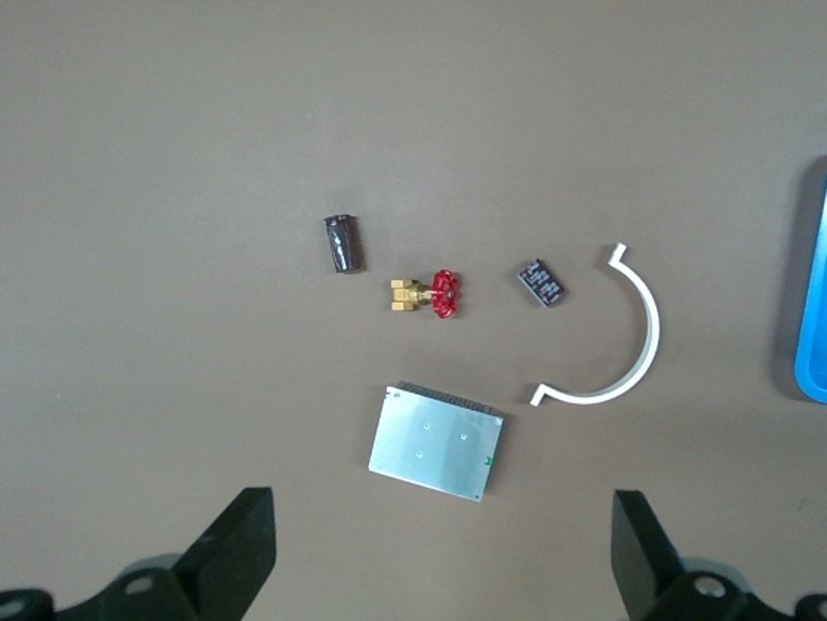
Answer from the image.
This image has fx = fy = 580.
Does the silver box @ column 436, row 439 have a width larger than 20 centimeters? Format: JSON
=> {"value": false}
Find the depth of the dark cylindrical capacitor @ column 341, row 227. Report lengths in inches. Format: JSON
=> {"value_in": 24.7}
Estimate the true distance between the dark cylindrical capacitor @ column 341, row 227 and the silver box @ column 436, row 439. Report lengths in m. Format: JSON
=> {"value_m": 0.252}
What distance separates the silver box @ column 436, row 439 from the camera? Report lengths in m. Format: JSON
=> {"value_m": 0.623}
